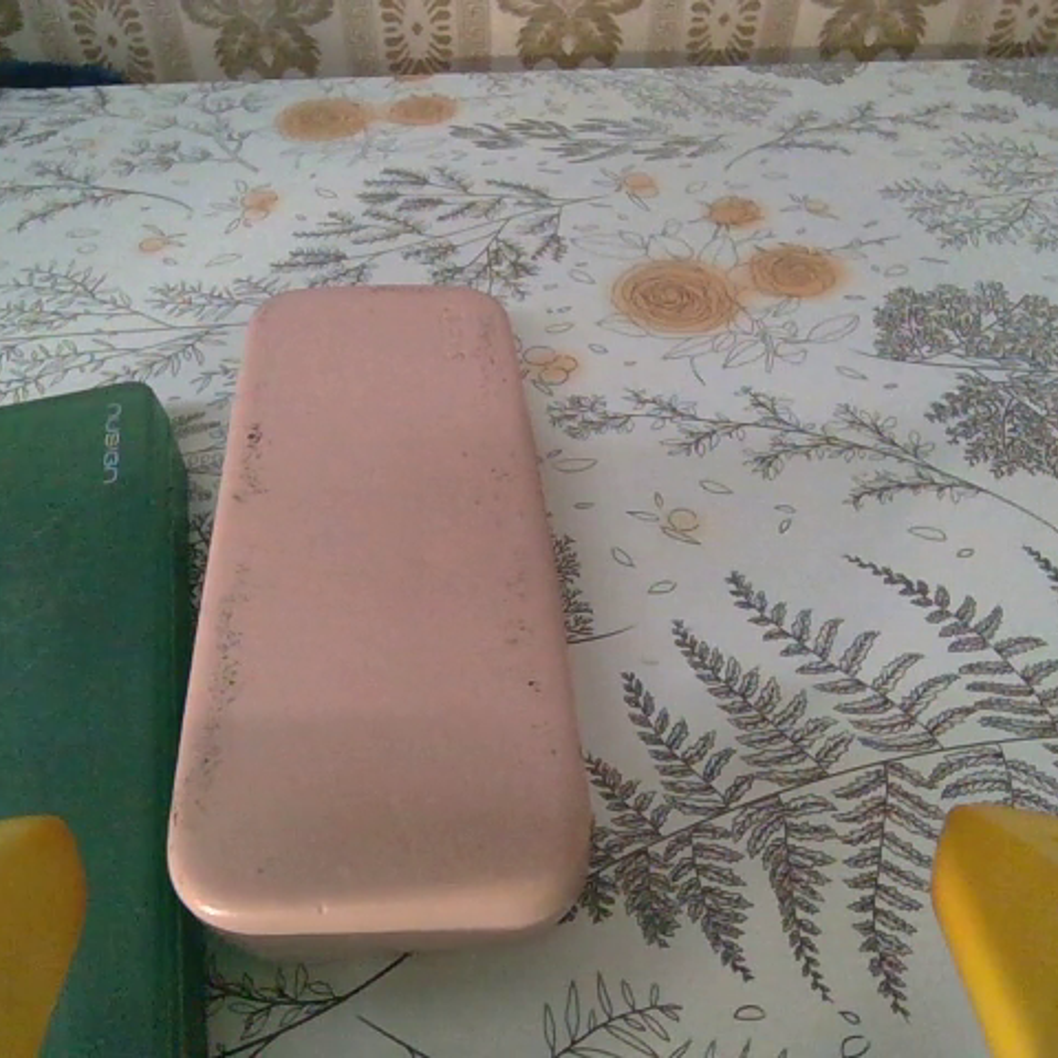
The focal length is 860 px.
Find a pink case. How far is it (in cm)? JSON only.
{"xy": [382, 794], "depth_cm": 13.8}
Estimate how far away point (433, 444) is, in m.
0.189
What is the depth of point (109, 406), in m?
0.205
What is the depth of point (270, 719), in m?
0.147
